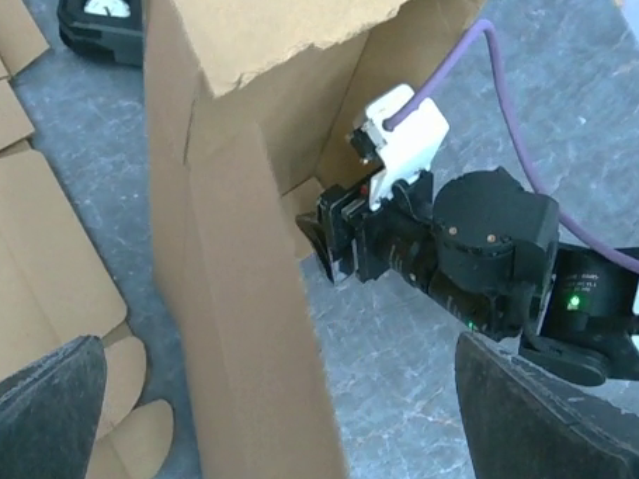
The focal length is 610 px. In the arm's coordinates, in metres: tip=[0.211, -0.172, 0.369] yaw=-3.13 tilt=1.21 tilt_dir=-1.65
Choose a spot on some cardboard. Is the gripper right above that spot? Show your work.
Cardboard: pixel (274, 55)
Where the gripper would land: (177, 435)
Gap right in the image ≈ 0.015 m
Gap up in the image ≈ 0.142 m
Image right, in the arm's axes = (cos(yaw), sin(yaw)) = (cos(-3.13), sin(-3.13)) = (-1.000, -0.012)
Image up, in the arm's axes = (-sin(yaw), cos(yaw)) = (0.012, -1.000)
Move = gap right * image right + gap up * image up = 0.015 * (-1.000, -0.012) + 0.142 * (0.012, -1.000) = (-0.013, -0.142) m
Target = tip + move = (0.211, -0.172) + (-0.013, -0.142) = (0.198, -0.314) m
Distance to move = sqrt((-0.013)^2 + (-0.142)^2) = 0.143 m
Lined up (within 0.02 m)? 0.143 >= 0.02, so no
